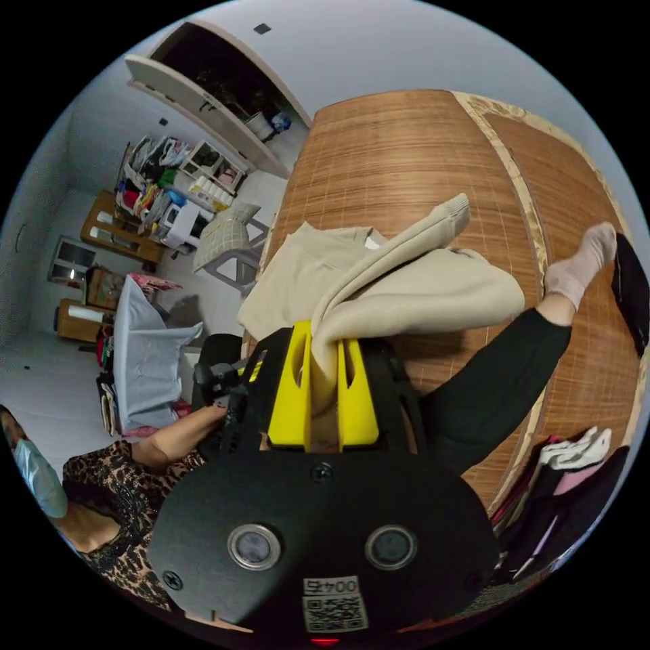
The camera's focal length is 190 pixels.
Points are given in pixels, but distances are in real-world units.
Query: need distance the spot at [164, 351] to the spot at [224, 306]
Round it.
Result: about 76 centimetres
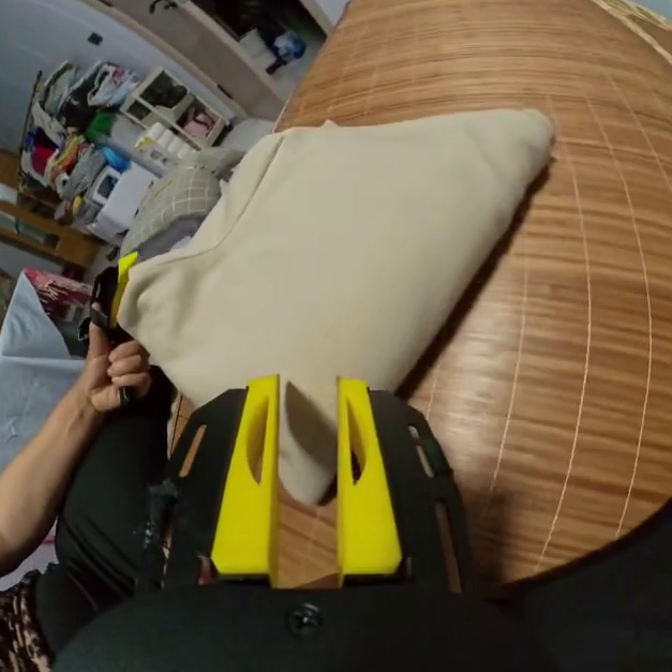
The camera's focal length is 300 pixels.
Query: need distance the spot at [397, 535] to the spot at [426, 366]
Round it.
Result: about 18 centimetres
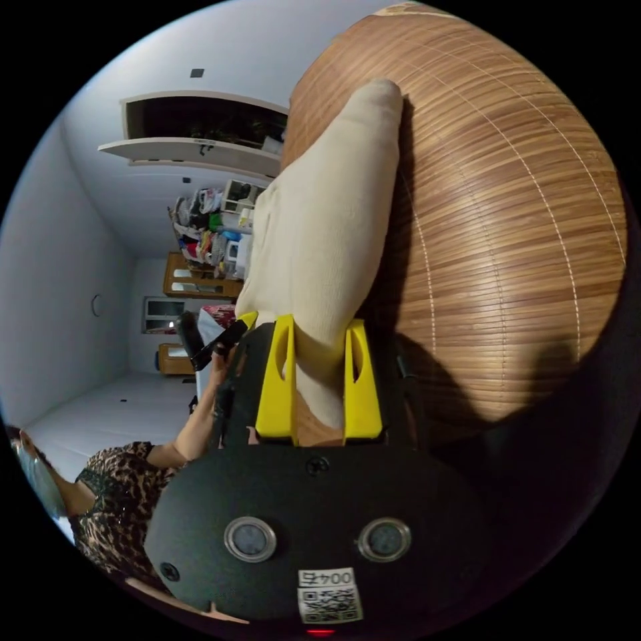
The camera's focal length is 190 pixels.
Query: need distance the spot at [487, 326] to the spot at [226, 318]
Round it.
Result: about 159 centimetres
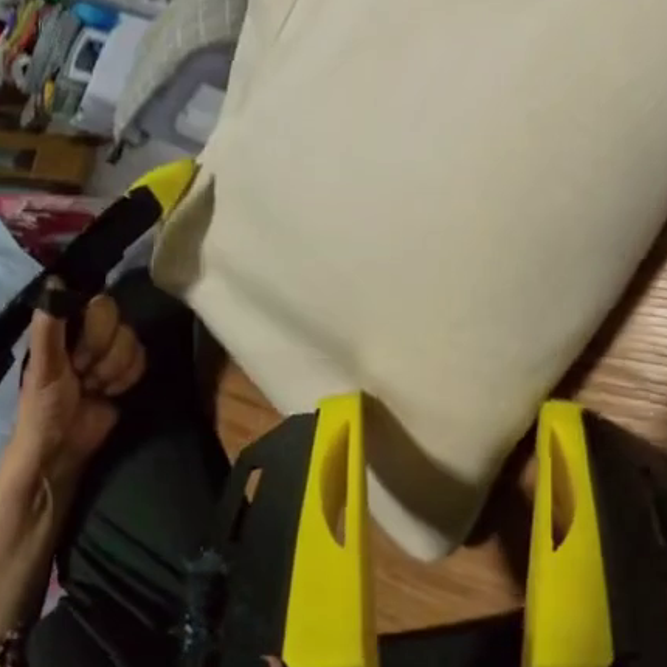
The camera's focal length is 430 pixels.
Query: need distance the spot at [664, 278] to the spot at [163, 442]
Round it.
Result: about 36 centimetres
